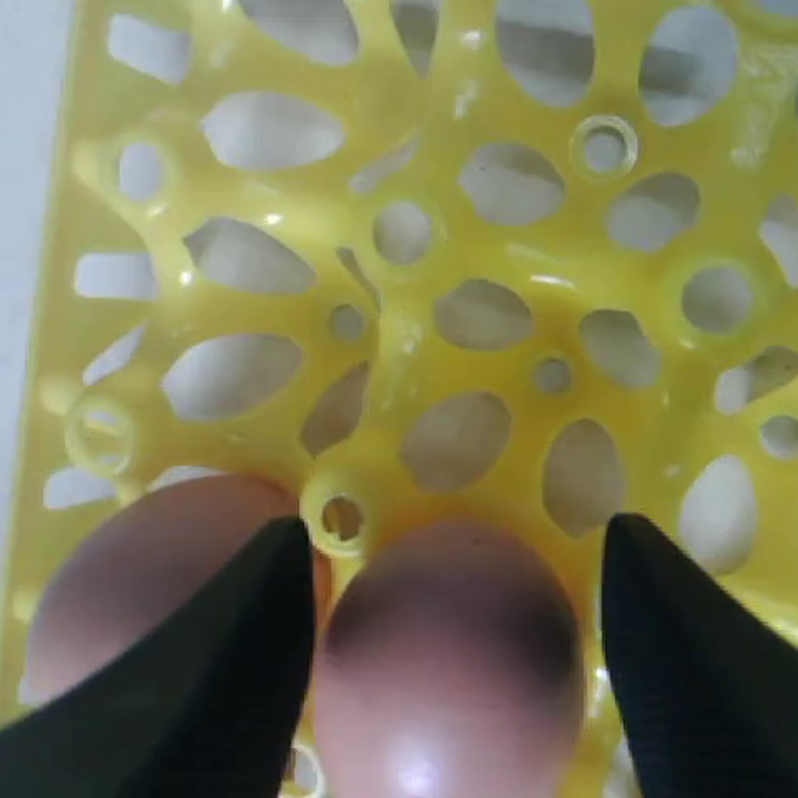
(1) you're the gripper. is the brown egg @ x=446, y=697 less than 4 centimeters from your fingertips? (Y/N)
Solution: Y
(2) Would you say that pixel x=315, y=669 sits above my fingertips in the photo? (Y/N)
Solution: N
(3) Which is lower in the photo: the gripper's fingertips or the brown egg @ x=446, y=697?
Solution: the brown egg @ x=446, y=697
